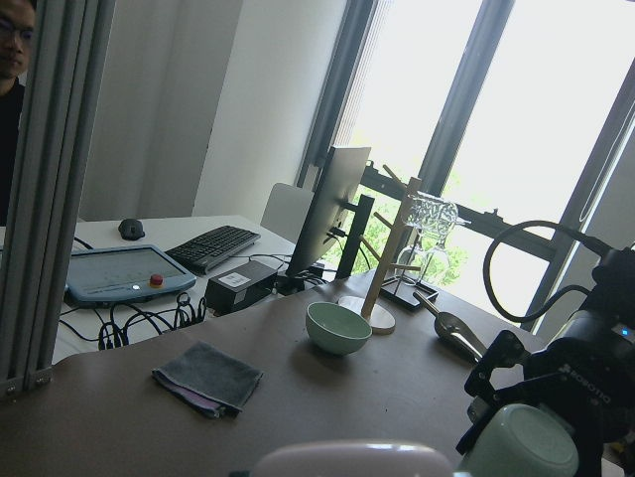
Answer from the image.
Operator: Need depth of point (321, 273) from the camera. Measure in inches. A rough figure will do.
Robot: 59 inches
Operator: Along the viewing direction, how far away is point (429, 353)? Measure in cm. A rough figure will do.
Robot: 101 centimeters
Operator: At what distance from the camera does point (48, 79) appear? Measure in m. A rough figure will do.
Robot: 0.44 meters
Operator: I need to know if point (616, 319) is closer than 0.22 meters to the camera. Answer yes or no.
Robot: No
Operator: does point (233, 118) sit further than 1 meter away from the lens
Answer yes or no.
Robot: Yes
